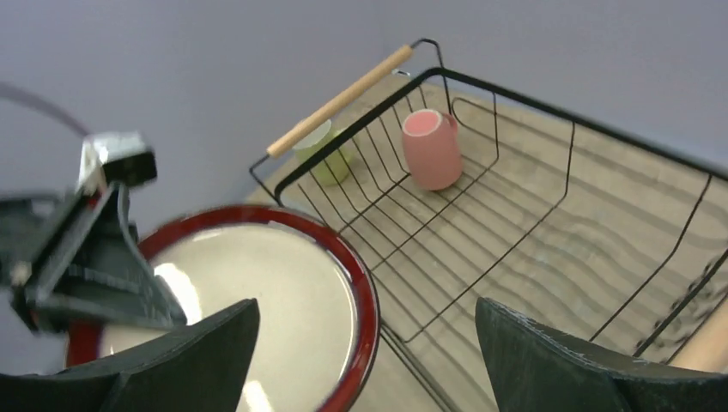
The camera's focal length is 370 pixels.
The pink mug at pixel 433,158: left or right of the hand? Right.
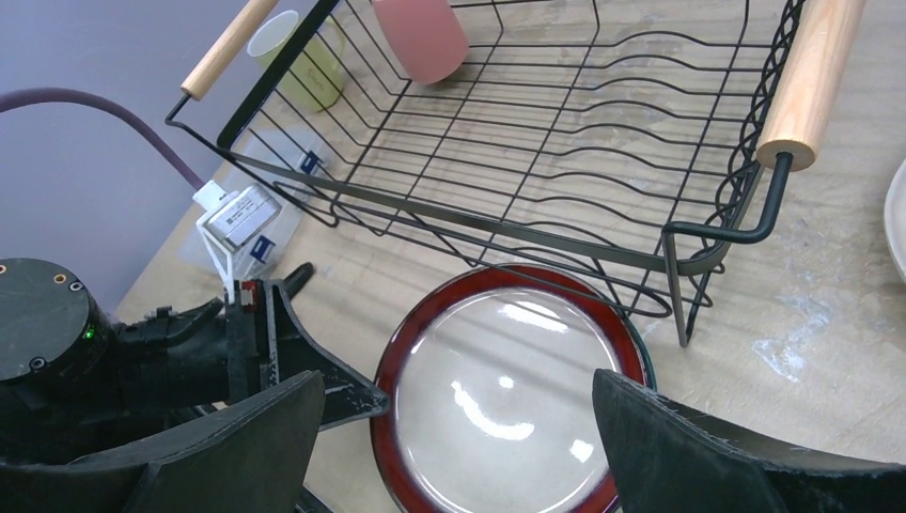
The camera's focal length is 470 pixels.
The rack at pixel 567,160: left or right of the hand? Right.
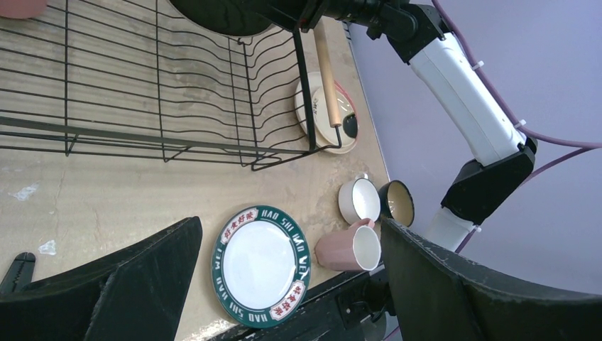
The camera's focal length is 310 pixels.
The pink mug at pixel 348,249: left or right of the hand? Right.
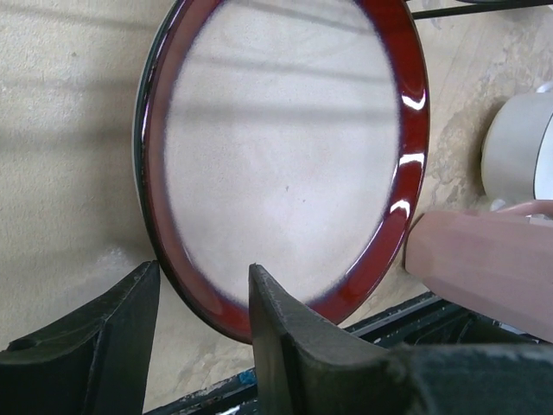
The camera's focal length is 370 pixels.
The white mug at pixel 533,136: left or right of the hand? Right.
